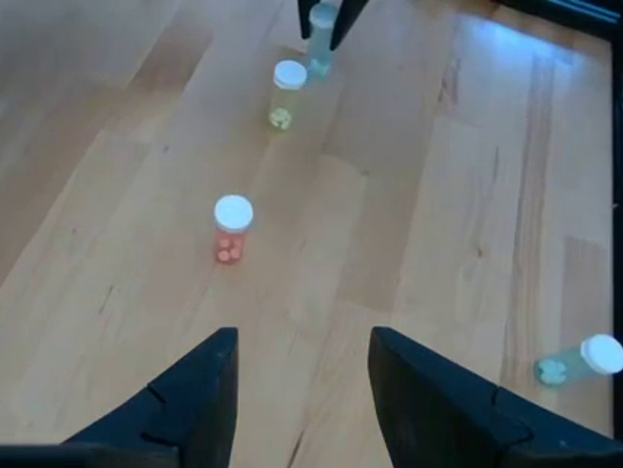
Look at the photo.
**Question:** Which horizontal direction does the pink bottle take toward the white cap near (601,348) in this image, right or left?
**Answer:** right

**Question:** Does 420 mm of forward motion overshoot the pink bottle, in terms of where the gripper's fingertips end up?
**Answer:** Yep

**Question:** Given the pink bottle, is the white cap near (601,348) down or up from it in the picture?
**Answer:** down

